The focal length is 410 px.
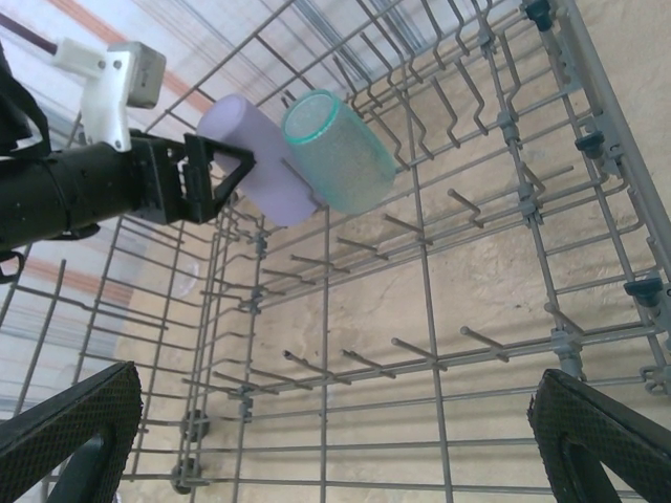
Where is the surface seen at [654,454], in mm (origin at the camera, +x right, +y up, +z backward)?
(48, -30, -61)

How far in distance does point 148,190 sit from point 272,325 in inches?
9.34

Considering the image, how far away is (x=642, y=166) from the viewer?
0.15 metres

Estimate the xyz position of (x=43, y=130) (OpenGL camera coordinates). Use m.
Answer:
(-0.180, 0.074, -0.254)

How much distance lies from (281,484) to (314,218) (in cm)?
29.3

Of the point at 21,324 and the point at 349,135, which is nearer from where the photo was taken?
the point at 349,135

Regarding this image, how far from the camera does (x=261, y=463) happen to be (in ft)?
1.38

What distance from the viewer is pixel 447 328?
345 millimetres

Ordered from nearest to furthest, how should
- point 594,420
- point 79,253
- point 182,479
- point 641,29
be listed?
1. point 594,420
2. point 641,29
3. point 182,479
4. point 79,253

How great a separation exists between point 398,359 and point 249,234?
30.9cm

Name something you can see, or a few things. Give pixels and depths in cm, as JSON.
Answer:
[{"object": "teal cup", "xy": [341, 152], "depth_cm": 33.8}, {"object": "lavender cup", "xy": [257, 157], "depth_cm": 38.6}]

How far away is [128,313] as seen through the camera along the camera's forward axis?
2.621 ft

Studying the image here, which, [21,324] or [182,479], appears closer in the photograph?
[182,479]

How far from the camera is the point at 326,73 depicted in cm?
60.8

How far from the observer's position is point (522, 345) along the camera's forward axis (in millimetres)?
284

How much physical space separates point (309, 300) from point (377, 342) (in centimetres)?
11.0

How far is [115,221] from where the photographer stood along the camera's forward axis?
0.85 meters

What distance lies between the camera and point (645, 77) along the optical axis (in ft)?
1.04
